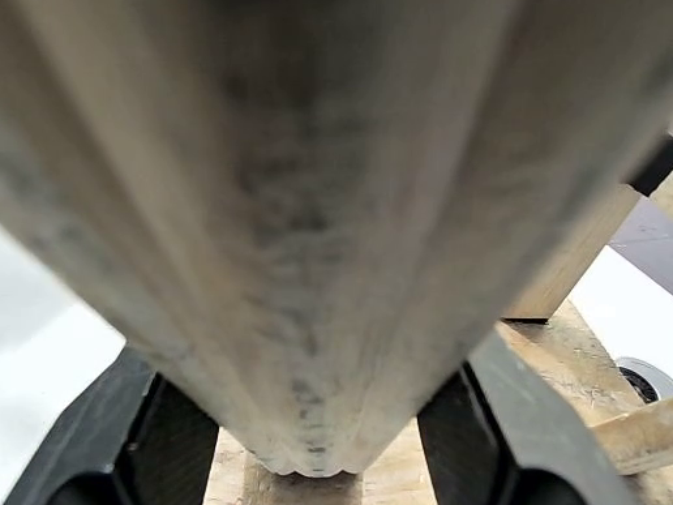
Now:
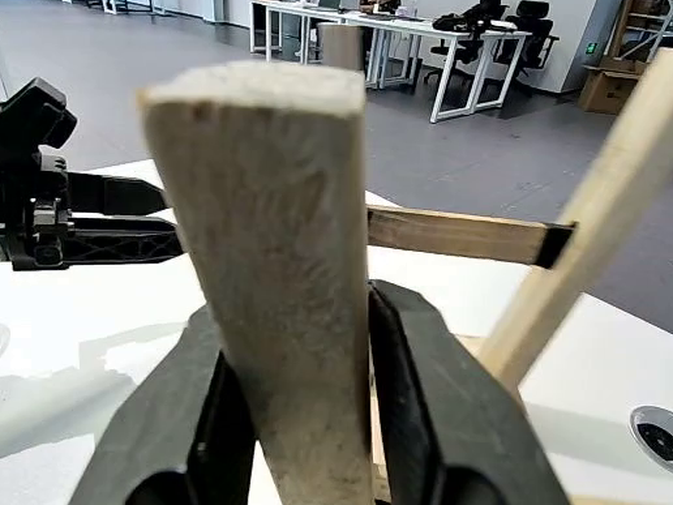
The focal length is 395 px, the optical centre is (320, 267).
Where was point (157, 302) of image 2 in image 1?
hidden
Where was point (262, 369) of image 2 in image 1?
moved
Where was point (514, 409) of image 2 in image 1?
on the gripper
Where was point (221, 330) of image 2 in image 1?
on the gripper
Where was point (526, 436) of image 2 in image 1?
on the gripper
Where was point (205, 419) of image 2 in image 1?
on the gripper
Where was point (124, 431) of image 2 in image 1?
on the gripper
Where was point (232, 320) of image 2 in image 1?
on the gripper
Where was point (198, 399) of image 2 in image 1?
on the gripper
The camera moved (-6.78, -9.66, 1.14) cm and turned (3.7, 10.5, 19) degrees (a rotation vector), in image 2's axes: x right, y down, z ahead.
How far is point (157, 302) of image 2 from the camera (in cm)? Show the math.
Match in image 1: hidden, so can't triangulate
Depth: about 37.5 cm
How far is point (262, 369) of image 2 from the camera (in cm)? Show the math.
Match in image 1: it moved, so can't triangulate
Depth: about 6.8 cm
